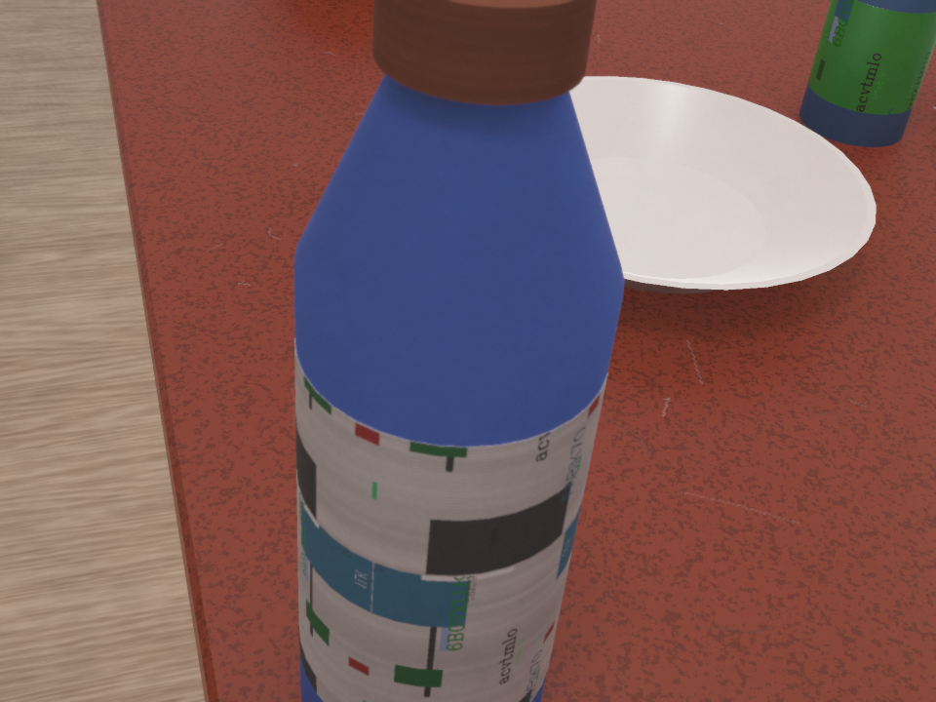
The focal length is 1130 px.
Along the viewing direction, how far away is the bottle at (450, 359)? About 159 mm.
which one closer to camera, the plate at (717, 188) or the surface at (708, 497)? The surface at (708, 497) is closest.
Could you estimate how far the surface at (629, 655) is from the camera? The depth is 255 mm.
Where along the depth axis is the surface at (38, 511), counting from the camera? Roughly 1189 mm.
